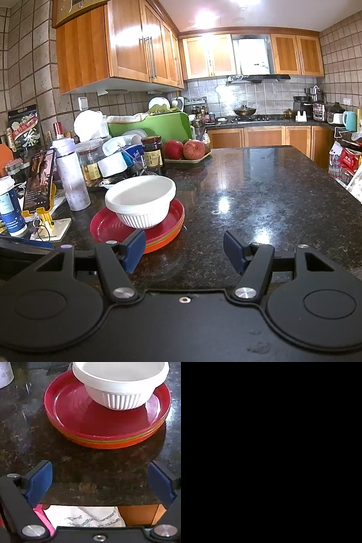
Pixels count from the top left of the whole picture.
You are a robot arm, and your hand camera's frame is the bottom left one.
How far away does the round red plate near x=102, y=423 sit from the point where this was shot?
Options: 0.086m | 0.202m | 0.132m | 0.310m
0.310m
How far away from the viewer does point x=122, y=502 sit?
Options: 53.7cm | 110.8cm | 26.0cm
26.0cm
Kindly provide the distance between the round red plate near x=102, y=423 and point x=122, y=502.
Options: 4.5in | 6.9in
4.5in
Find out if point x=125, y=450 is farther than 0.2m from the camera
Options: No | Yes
Yes
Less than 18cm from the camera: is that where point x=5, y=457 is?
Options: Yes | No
No
